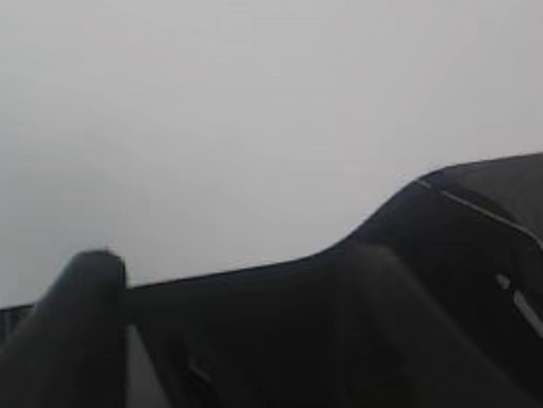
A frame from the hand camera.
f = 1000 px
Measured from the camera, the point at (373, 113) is 367 mm away.
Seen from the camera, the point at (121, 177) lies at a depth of 341 mm.
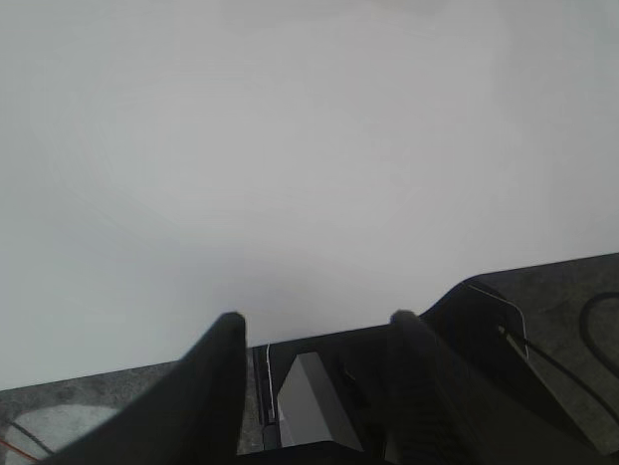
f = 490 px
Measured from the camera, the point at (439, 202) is 353 mm away.
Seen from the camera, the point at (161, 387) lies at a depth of 85 mm.
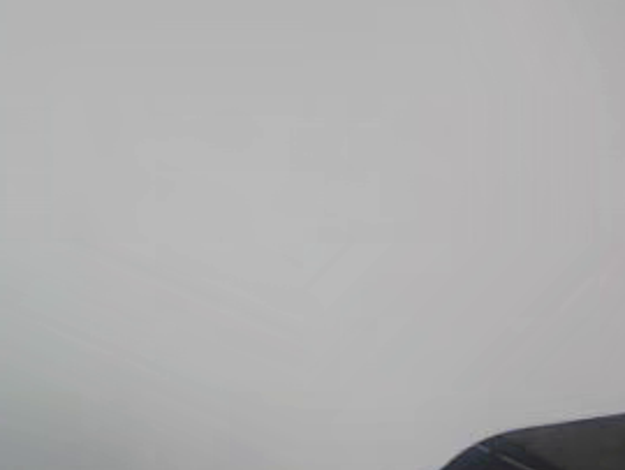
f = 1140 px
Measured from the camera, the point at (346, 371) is 357 mm away.
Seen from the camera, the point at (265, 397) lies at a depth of 348 mm.
